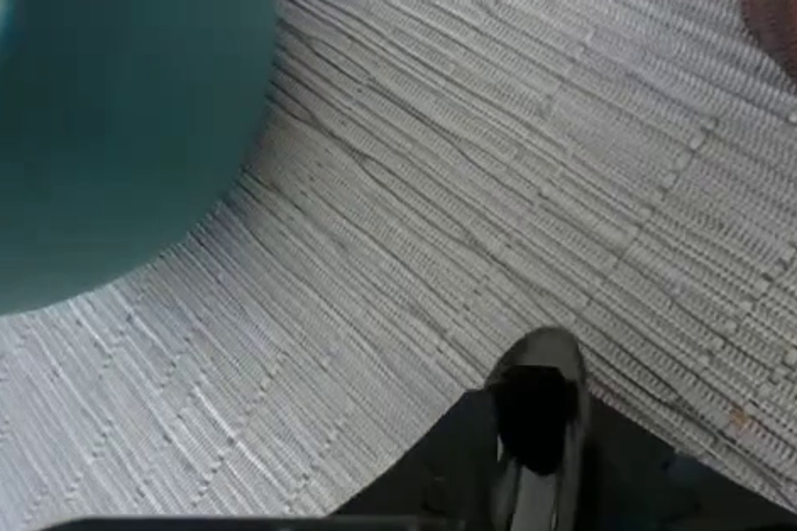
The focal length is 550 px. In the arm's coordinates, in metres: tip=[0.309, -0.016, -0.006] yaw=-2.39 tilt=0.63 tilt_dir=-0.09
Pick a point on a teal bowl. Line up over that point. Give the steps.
Teal bowl: pixel (98, 136)
Where the gripper would land: (531, 401)
Gap right in the image ~ -0.060 m
Gap up in the image ~ 0.046 m
Image right, in the arm's axes = (cos(yaw), sin(yaw)) = (cos(-2.39), sin(-2.39)) = (-0.731, -0.683)
Image up, in the arm's axes = (-sin(yaw), cos(yaw)) = (0.683, -0.731)
Move = gap right * image right + gap up * image up = -0.060 * (-0.731, -0.683) + 0.046 * (0.683, -0.731) = (0.075, 0.007) m
Goal = tip + move = (0.309, -0.016) + (0.075, 0.007) = (0.384, -0.009) m
Length of the move = sqrt(0.075**2 + 0.007**2) = 0.075 m
Lined up before the move (within 0.02 m)? 0.075 >= 0.02, so no
